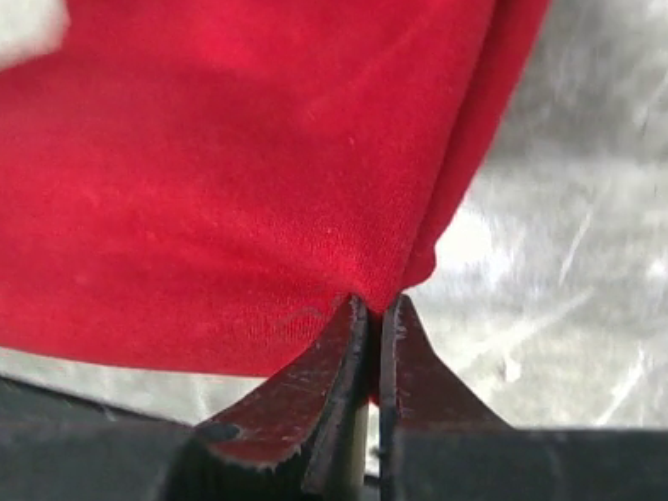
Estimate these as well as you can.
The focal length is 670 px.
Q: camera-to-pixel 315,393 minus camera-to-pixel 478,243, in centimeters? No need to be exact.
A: -21 cm.
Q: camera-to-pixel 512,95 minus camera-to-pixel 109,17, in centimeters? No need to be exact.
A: -6 cm.
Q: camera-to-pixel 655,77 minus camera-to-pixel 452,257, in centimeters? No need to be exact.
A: -5 cm.
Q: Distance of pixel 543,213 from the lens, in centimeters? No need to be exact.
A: 28 cm.
